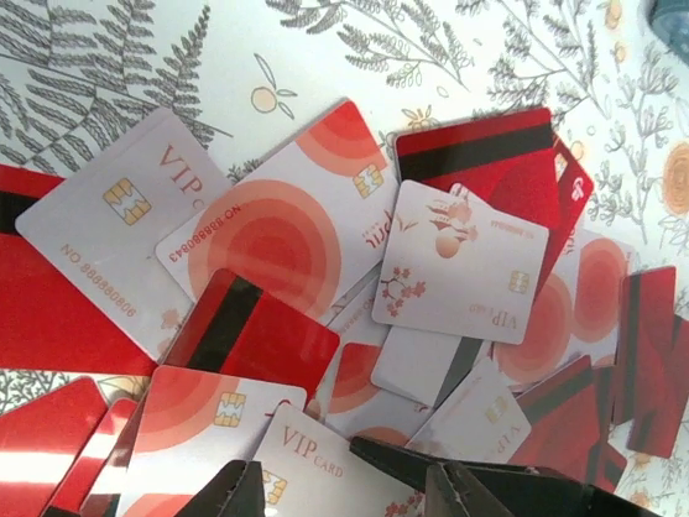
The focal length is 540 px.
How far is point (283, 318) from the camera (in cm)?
18.2
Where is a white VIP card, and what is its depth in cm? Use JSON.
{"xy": [464, 250], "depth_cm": 21.7}
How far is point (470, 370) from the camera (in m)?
0.231
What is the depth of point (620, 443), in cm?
30.7
